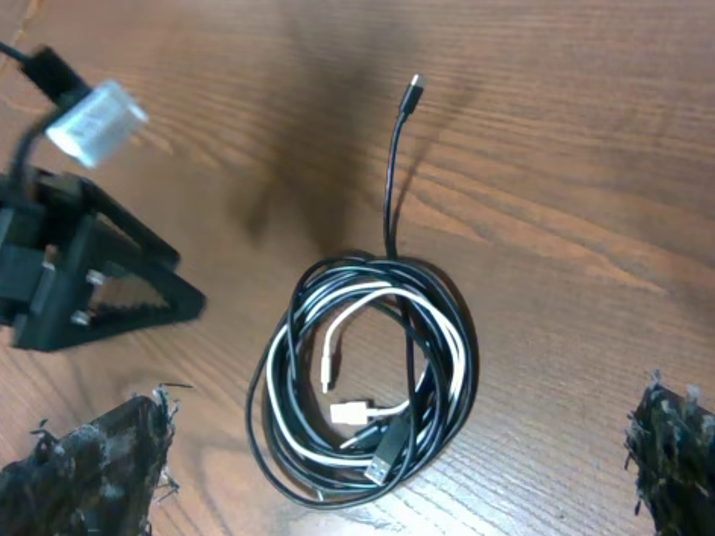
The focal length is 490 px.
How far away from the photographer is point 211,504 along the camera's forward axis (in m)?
0.365

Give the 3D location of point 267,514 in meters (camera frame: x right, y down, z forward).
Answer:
(-0.061, 0.167, 0.338)

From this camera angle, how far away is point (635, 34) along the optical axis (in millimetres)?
301

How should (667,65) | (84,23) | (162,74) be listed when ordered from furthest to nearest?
(84,23) → (162,74) → (667,65)

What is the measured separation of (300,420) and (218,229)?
195mm

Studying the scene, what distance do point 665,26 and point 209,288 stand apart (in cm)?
38.4

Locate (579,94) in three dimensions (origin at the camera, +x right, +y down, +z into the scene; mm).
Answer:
(144, -112, 308)

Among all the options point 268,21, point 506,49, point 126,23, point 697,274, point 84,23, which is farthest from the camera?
point 84,23

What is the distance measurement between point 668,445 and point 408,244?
264 mm

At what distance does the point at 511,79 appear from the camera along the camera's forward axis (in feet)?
1.104

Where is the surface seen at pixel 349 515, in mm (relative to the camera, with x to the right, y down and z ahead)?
(-5, 155, 309)

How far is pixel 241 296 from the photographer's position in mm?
406

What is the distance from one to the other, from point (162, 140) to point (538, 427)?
0.456 meters

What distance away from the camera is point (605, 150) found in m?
0.290

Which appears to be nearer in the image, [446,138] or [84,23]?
[446,138]

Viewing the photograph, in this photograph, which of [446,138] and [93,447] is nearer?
[93,447]

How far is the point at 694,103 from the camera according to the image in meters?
0.272

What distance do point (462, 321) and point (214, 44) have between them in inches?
16.38

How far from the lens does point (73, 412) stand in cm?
47.2

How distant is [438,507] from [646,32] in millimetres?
319

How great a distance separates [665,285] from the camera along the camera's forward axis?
254 millimetres

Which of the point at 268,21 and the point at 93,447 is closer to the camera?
the point at 93,447

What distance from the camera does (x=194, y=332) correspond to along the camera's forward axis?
42.2 cm
